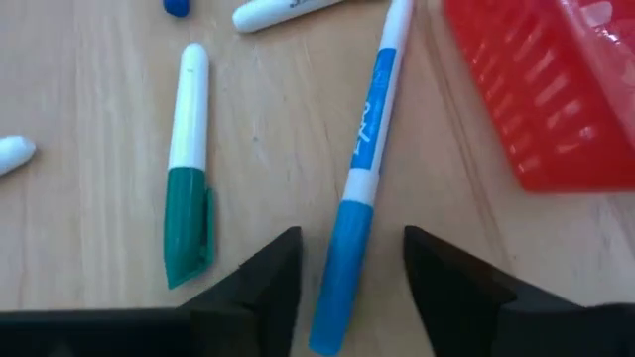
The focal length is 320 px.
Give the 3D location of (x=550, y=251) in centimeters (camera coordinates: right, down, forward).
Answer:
(8.2, 2.5, 11.4)

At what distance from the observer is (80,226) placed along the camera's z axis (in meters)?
0.114

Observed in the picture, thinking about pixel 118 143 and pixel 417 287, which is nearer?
pixel 417 287

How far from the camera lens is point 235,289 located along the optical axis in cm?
6.5

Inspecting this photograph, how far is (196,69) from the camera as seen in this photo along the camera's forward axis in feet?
0.412

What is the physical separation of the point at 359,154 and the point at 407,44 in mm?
57

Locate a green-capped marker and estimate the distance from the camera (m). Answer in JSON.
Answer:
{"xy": [187, 218], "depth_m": 0.106}

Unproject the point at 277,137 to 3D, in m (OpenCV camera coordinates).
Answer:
(-0.016, -0.017, 0.124)

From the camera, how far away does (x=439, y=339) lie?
8.2cm

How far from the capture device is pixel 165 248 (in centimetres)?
10.4

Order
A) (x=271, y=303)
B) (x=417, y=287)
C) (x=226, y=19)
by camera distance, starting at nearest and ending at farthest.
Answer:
(x=271, y=303)
(x=417, y=287)
(x=226, y=19)

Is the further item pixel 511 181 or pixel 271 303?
pixel 511 181

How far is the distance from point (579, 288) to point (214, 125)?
0.144 metres

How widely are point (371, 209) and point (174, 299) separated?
7.4 cm

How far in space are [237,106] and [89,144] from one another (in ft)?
0.191

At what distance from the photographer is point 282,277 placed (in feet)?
0.248

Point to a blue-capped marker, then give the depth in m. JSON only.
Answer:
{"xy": [359, 178], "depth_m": 0.109}

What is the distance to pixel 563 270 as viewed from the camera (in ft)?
0.368

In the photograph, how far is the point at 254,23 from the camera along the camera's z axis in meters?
0.130
